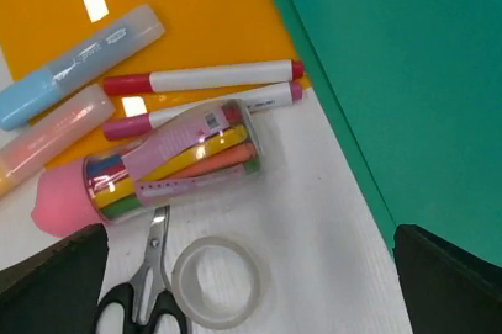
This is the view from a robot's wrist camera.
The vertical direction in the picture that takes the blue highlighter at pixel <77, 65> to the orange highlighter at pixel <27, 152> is down.
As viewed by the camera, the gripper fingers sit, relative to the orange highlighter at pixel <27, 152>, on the right.
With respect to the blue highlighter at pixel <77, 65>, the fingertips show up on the right side of the frame.
